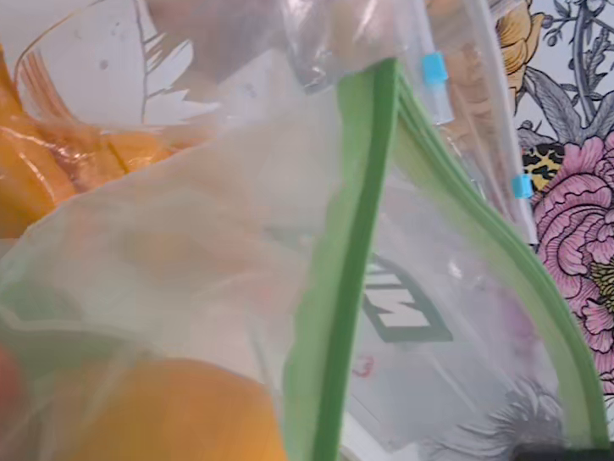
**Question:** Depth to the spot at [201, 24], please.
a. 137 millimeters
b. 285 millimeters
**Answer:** b.

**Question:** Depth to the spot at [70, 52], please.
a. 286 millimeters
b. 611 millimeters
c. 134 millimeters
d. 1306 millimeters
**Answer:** a.

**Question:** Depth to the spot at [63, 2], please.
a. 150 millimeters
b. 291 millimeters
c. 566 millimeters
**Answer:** b.

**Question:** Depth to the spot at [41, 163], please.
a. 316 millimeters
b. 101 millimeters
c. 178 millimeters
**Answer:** a.

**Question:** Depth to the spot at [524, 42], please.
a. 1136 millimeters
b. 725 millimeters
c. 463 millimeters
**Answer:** b.

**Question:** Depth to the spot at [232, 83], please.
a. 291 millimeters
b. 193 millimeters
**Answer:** a.

